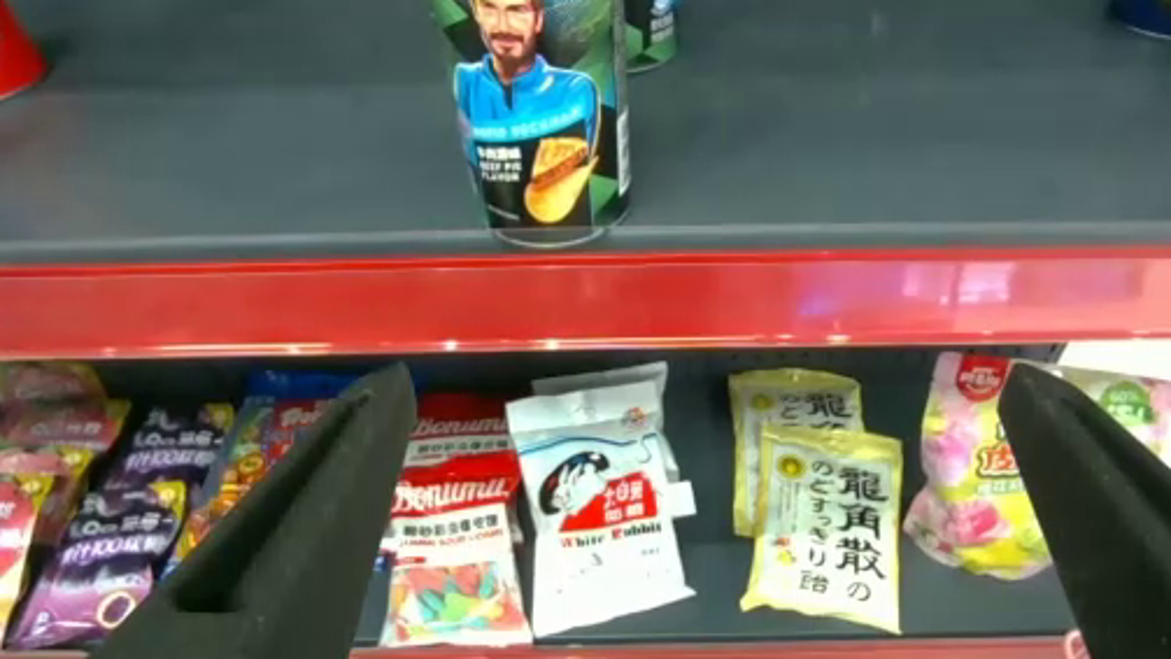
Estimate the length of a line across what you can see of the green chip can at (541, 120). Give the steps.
Real size ≈ 6.0 cm
Edge pixels: (461, 123), (627, 117)
Size in pixels = √((627 - 461)² + (123 - 117)²) = 166 px
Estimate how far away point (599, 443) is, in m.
0.705
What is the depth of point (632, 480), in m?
0.693
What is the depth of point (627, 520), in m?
0.678
